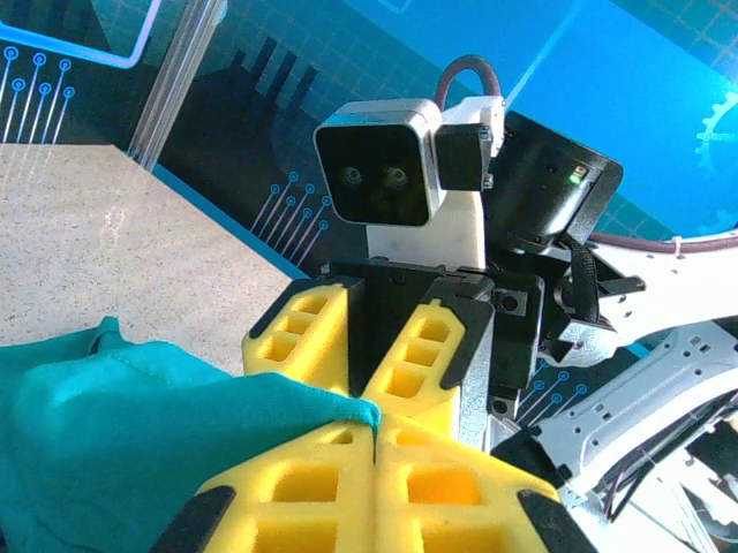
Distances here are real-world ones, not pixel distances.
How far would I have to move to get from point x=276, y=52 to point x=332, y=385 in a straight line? 723 mm.
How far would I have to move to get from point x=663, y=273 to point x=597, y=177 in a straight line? 129 mm.
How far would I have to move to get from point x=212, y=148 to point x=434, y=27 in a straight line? 434 mm.
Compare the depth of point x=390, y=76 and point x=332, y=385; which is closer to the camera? Point x=332, y=385.
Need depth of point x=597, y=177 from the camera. 221 mm.
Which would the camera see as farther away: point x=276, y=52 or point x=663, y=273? Point x=276, y=52.
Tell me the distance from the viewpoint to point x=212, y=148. 816 mm.
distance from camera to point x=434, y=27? 666 mm.
